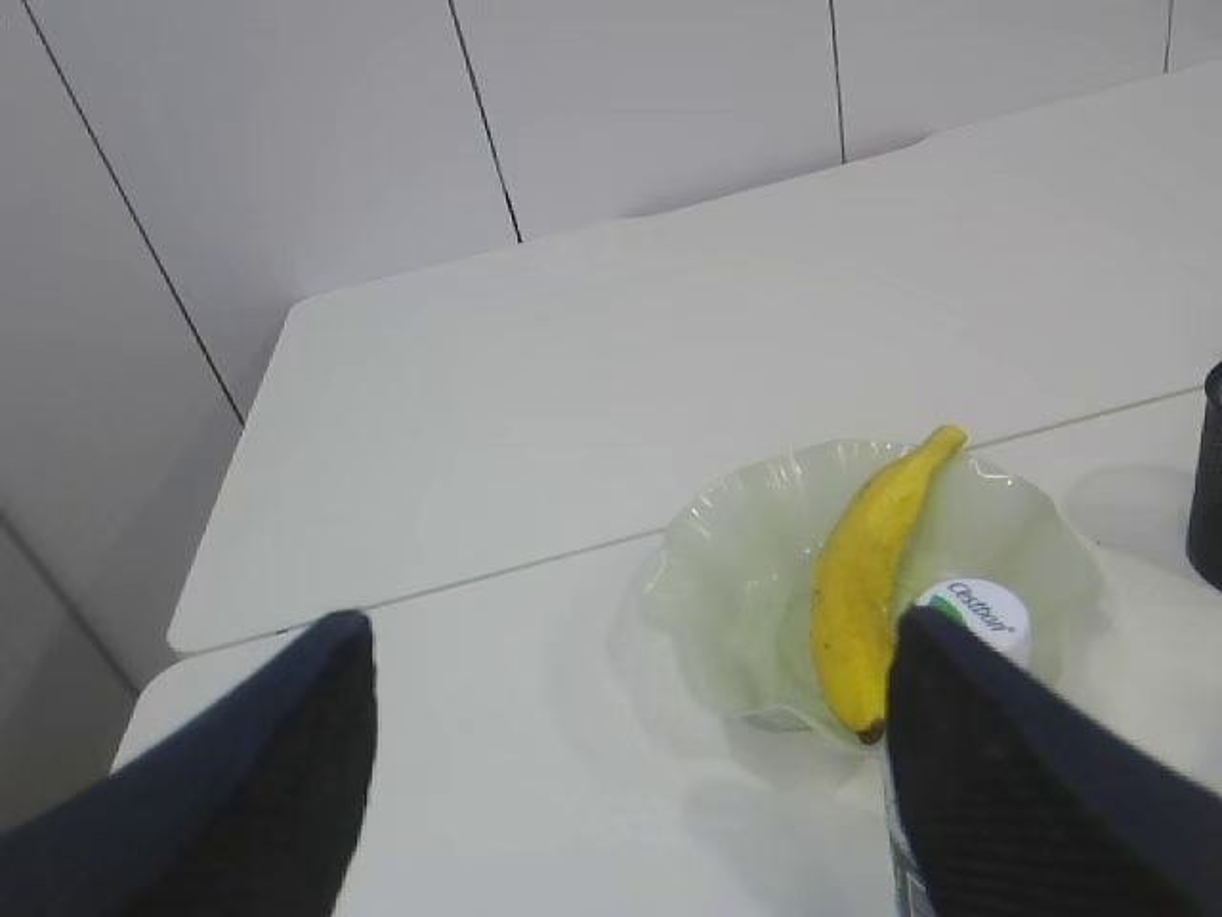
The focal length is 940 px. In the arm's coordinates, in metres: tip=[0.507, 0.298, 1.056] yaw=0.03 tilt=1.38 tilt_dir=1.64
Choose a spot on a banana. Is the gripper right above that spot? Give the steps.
Banana: pixel (858, 575)
Where the gripper would land: below the image
Gap right in the image ≈ 0.080 m
Gap up in the image ≈ 0.281 m
Image right, in the arm's axes = (cos(yaw), sin(yaw)) = (cos(0.03), sin(0.03)) = (1.000, 0.030)
Image up, in the arm's axes = (-sin(yaw), cos(yaw)) = (-0.030, 1.000)
Move = gap right × image right + gap up × image up = 0.080 × (1.000, 0.030) + 0.281 × (-0.030, 1.000) = (0.072, 0.283) m
New position = tip + move = (0.507, 0.298) + (0.072, 0.283) = (0.579, 0.581) m
Distance to move = √(0.072² + 0.283²) = 0.292 m
Lined up (within 0.02 m)? 0.292 ≥ 0.02, so no
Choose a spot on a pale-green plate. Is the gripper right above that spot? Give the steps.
Pale-green plate: pixel (726, 554)
Where the gripper would land: below the image
Gap right in the image ≈ 0.017 m
Gap up in the image ≈ 0.333 m
Image right, in the arm's axes = (cos(yaw), sin(yaw)) = (cos(0.03), sin(0.03)) = (1.000, 0.030)
Image up, in the arm's axes = (-sin(yaw), cos(yaw)) = (-0.030, 1.000)
Move = gap right × image right + gap up × image up = 0.017 × (1.000, 0.030) + 0.333 × (-0.030, 1.000) = (0.007, 0.334) m
New position = tip + move = (0.507, 0.298) + (0.007, 0.334) = (0.514, 0.632) m
Distance to move = √(0.007² + 0.334²) = 0.334 m
Lined up (within 0.02 m)? 0.334 ≥ 0.02, so no
